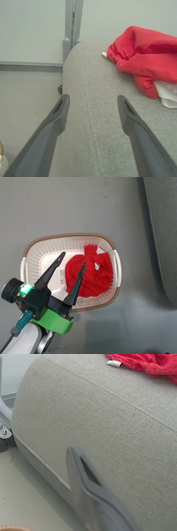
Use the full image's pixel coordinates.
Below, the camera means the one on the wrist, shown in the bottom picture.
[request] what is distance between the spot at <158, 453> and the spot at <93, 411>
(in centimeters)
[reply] Approx. 12.5 cm.
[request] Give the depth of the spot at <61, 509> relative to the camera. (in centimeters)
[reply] Approx. 61.0 cm.
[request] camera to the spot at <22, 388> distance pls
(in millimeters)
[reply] Approx. 552 mm.
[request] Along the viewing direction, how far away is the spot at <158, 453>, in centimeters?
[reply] Approx. 40.2 cm.
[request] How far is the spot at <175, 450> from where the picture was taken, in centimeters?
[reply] Approx. 39.5 cm.
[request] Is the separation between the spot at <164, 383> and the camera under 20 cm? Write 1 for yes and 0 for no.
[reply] 0
